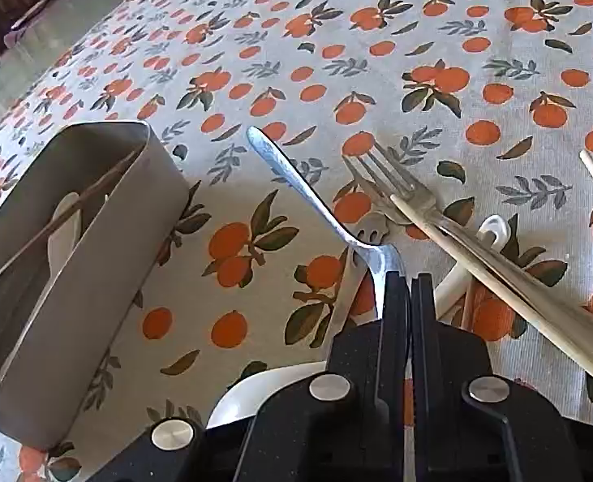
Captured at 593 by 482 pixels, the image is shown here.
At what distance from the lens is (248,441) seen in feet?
0.24

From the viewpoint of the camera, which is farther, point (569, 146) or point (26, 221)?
point (26, 221)

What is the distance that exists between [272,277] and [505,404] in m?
0.20

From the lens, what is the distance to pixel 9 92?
2.218 ft

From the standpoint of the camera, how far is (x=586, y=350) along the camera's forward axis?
6.86 inches

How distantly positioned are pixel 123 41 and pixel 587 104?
555mm

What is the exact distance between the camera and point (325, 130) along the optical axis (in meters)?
0.32

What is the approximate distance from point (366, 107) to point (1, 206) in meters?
0.27

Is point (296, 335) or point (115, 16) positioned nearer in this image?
point (296, 335)

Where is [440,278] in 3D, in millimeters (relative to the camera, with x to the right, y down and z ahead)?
(66, 18, 226)

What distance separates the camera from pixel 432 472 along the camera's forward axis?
0.07 meters

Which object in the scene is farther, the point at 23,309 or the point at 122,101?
the point at 122,101

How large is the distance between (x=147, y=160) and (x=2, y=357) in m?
0.18

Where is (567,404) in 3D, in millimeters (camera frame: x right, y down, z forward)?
(101, 68, 168)

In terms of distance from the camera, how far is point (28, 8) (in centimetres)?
157.8

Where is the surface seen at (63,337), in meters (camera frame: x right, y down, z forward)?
(-0.126, 0.054, 0.245)

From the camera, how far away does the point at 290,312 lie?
24.7 cm

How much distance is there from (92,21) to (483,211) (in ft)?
2.43

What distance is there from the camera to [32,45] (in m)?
0.81

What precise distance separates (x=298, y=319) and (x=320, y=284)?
2.2 centimetres

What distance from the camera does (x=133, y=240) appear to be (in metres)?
0.29

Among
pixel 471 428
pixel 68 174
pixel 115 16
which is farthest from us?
pixel 115 16

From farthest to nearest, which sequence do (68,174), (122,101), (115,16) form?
(115,16) > (122,101) > (68,174)
